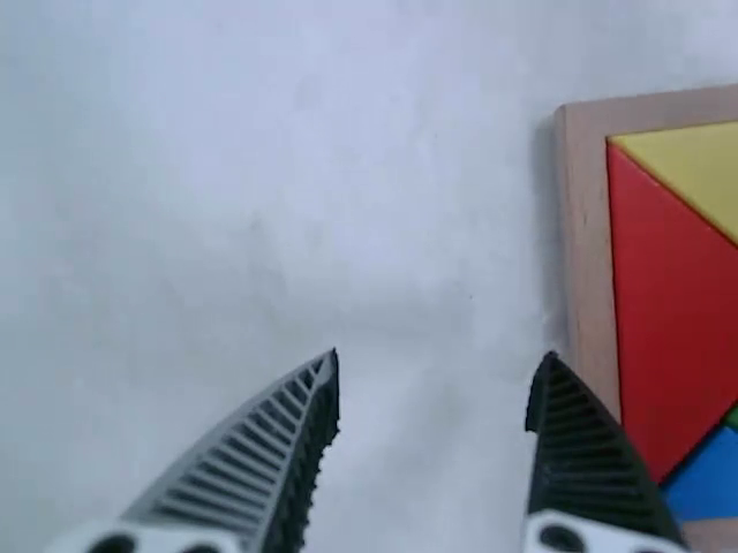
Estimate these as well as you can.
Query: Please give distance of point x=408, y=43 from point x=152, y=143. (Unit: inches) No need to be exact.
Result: 3 in
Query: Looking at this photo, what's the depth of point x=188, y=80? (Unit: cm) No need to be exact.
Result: 14 cm
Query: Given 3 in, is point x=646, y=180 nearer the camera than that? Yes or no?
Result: no
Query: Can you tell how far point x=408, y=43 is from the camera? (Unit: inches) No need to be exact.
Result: 5 in
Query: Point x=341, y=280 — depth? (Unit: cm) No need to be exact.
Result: 14 cm
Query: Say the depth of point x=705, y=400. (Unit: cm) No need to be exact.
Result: 13 cm
